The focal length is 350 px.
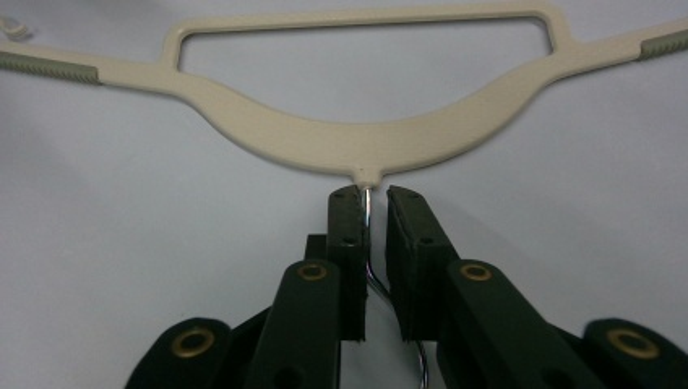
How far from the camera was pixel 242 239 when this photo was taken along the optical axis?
0.359 ft

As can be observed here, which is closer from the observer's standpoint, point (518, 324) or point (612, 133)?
point (518, 324)

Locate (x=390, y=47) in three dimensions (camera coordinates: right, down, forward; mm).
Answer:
(18, -56, 134)

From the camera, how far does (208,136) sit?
0.123 meters

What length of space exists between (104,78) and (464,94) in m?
0.132

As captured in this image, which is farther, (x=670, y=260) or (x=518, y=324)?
(x=670, y=260)

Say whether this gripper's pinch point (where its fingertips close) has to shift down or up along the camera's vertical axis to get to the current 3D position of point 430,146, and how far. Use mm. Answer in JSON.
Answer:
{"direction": "up", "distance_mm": 22}

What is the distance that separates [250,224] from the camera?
0.364 feet

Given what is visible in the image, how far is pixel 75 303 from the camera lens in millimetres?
105

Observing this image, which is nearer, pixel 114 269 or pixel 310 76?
pixel 114 269

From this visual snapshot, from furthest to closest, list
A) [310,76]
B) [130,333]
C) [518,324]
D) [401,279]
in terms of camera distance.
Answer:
[310,76] → [130,333] → [401,279] → [518,324]

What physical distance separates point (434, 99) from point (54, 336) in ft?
0.458

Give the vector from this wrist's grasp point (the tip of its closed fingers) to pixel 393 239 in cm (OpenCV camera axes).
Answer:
(0.3, 0.4, -2.9)

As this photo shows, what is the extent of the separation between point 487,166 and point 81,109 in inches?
5.75

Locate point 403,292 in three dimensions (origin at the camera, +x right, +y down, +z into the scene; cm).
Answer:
(1.3, 2.1, 7.7)

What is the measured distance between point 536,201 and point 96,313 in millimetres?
137

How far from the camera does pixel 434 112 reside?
0.121 metres

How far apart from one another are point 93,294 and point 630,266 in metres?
0.159

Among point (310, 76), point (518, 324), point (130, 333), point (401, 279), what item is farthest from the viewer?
point (310, 76)

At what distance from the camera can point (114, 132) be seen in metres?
0.125

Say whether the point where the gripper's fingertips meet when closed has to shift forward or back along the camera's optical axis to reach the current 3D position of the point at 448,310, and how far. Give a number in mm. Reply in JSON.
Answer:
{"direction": "back", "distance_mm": 44}

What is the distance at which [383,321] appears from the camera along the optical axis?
98mm

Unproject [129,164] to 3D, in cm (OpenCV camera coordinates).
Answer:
(-7.4, -1.0, 12.1)

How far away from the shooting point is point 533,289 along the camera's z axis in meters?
0.101

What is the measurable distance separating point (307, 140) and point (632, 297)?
10.7 cm

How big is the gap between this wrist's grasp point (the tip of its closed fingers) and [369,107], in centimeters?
3.9

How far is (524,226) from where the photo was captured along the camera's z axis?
0.351ft
